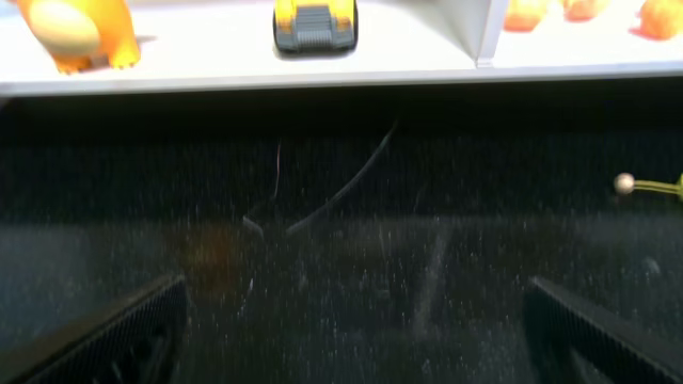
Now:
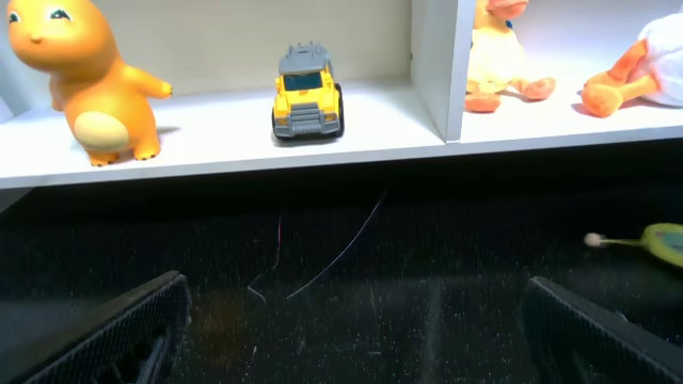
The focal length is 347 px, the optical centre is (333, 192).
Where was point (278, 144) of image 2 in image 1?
[279, 56]
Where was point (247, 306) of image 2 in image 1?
[242, 238]
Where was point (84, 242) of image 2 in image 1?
[62, 165]
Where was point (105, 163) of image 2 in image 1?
[74, 71]
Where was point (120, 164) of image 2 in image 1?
[92, 73]
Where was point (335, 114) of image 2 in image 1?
[349, 21]
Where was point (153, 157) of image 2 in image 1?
[131, 66]
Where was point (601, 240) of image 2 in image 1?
[634, 182]
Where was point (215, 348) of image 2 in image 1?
[207, 280]
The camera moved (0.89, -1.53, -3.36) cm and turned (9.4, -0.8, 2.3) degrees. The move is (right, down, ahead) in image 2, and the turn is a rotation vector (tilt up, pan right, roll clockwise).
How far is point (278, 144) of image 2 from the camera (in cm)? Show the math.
Same point in image 1: (279, 56)
Lens distortion: small
Without the rotation = (279, 56) rotated by (-9.4, 0.8, -2.3) degrees = (282, 120)
Disparity in y = 120 − 144 = -24 px
Pixels from centre = 120 − 192 = -72 px
Depth = (focal length × move down − pixels from centre × move ahead) / disparity = (347 × (-1.53) − (-72) × (-3.36)) / (-24) = (-530.91 − 241.92) / (-24) = -772.83 / (-24) = 32.2 cm
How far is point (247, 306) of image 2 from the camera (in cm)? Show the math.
Same point in image 1: (242, 238)
Lens distortion: small
Without the rotation = (242, 238) rotated by (-9.4, 0.8, -2.3) degrees = (247, 301)
Disparity in y = 301 − 306 = -5 px, too small to triangulate
Depth ≈ 28.7 cm
